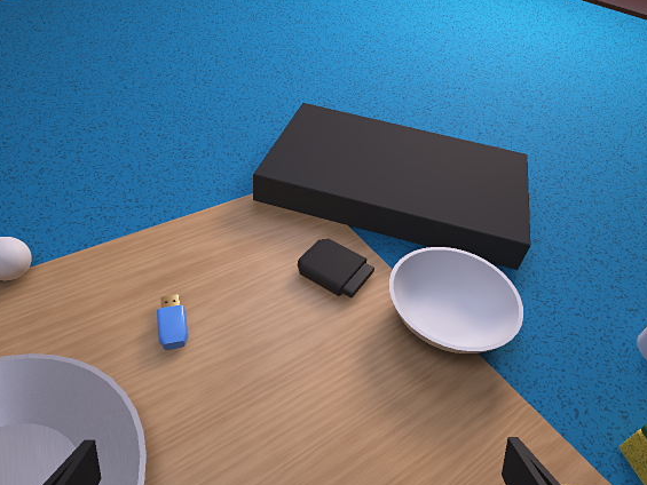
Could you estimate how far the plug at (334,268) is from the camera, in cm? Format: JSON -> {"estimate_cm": 36.6}
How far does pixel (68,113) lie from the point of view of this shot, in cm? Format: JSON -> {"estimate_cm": 50.8}
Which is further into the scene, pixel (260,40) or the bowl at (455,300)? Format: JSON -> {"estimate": "pixel (260,40)"}
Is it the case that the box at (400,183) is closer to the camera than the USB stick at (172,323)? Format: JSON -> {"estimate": false}
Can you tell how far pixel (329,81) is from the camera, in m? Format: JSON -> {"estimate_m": 0.618}
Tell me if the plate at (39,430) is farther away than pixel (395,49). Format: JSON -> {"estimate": false}
